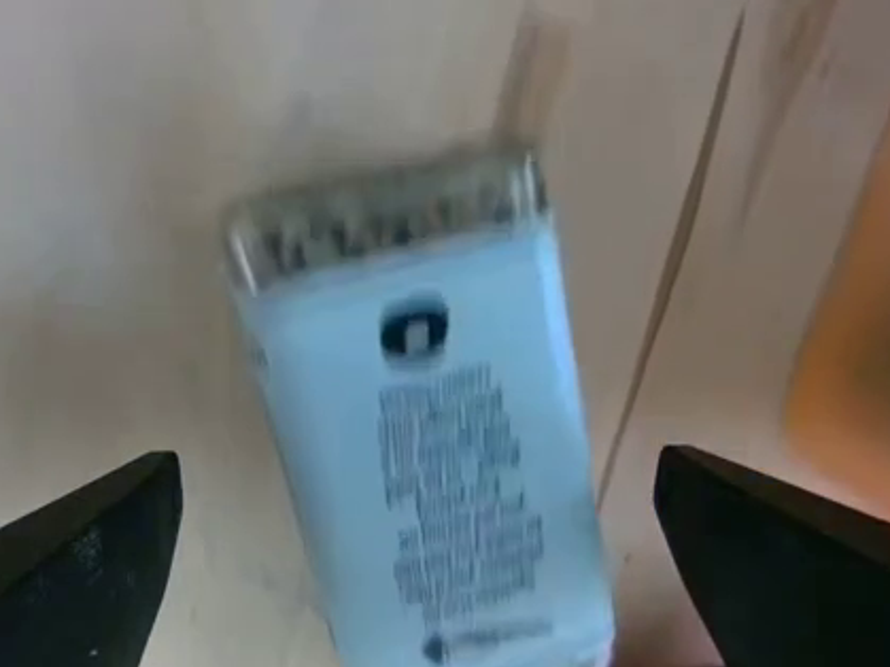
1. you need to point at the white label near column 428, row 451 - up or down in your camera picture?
Up.
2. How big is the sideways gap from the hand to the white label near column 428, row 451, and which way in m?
0.003 meters left.
